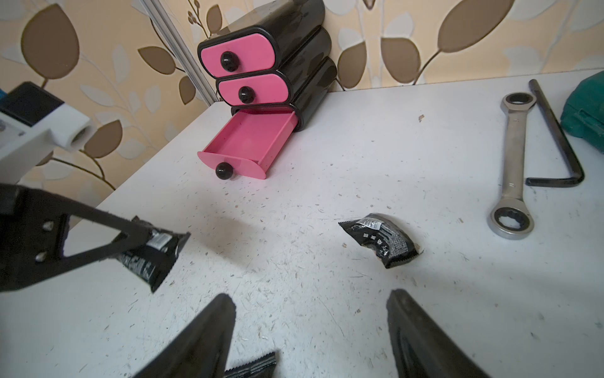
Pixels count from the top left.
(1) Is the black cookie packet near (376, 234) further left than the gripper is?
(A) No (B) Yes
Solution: A
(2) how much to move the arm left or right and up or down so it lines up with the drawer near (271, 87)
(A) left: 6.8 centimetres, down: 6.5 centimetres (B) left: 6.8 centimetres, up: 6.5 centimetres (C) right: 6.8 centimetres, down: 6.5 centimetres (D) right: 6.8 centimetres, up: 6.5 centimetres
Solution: B
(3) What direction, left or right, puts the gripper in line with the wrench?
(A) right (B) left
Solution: A
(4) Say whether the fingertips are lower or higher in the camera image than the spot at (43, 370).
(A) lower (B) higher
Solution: B
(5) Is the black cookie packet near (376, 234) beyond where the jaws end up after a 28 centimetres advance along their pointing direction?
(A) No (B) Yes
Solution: A
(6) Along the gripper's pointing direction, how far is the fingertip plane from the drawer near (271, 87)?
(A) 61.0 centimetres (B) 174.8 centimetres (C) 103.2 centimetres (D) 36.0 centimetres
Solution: D
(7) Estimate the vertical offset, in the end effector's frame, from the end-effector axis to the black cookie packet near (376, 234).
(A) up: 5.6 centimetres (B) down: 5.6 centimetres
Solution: B
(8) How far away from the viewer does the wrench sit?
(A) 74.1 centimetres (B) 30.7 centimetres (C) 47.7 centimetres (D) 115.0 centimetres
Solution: B
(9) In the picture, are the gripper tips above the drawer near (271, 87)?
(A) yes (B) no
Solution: B
